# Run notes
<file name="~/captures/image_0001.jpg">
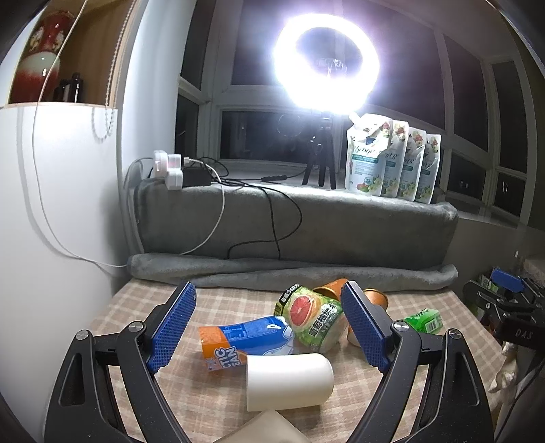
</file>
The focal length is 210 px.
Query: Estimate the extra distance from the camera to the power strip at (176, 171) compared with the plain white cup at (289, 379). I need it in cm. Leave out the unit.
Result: 20.8
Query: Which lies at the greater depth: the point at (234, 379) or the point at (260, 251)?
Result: point at (260, 251)
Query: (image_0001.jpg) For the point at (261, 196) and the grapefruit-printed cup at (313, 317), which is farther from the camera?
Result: point at (261, 196)
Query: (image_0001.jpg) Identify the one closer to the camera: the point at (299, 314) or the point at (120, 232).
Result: point at (299, 314)
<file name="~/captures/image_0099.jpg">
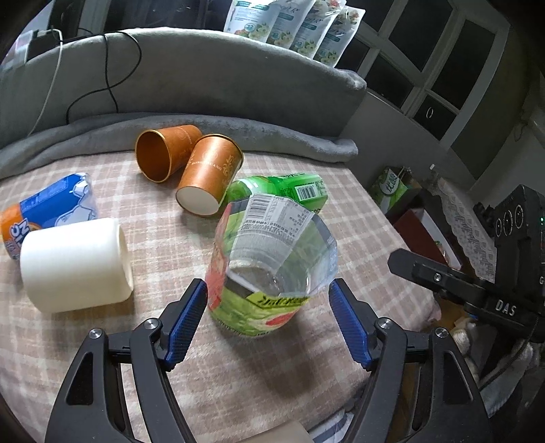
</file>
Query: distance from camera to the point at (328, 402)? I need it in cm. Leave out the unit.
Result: 14.0
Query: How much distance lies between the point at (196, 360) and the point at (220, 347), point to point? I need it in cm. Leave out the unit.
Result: 2.4
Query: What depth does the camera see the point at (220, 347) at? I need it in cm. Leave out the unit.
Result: 15.2
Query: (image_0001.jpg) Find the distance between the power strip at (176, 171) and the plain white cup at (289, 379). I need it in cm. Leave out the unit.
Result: 39.4
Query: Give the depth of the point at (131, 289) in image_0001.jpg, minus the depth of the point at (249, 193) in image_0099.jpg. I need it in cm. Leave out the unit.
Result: 16.2
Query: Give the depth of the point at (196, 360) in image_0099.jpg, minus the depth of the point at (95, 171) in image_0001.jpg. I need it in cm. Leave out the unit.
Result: -16.8
